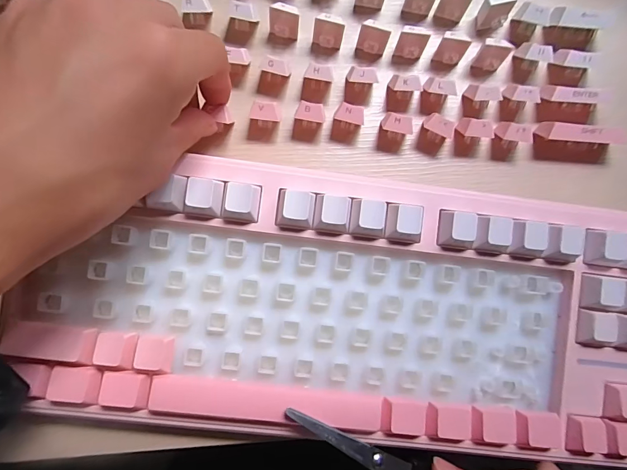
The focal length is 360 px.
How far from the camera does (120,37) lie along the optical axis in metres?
0.125

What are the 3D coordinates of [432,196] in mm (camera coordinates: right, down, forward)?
(64, -20, 197)

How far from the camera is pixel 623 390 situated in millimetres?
188

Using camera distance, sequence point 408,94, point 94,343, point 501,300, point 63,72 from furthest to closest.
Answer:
1. point 408,94
2. point 501,300
3. point 94,343
4. point 63,72

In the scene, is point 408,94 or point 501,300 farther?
point 408,94

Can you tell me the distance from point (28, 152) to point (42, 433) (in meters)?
0.153

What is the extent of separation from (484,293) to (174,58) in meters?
0.183

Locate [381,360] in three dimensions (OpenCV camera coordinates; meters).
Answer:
(0.037, 0.067, 0.190)

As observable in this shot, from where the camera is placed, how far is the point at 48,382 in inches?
6.57

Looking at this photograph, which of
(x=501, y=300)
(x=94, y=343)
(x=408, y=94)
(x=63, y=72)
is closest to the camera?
(x=63, y=72)

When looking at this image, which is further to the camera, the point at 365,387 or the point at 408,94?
the point at 408,94

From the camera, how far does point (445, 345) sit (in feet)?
0.630

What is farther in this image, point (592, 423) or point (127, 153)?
point (592, 423)

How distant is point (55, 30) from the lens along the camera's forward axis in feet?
0.388

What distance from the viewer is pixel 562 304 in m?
0.196

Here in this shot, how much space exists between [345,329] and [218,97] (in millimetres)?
144

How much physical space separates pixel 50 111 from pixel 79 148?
12 millimetres

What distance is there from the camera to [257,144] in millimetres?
222

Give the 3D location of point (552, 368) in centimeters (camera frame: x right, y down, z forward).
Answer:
(13.1, 7.4, 19.5)

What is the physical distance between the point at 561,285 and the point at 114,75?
0.733 ft

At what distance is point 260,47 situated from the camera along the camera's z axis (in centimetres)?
23.2

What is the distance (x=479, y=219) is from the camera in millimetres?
185

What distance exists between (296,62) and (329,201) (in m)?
0.107
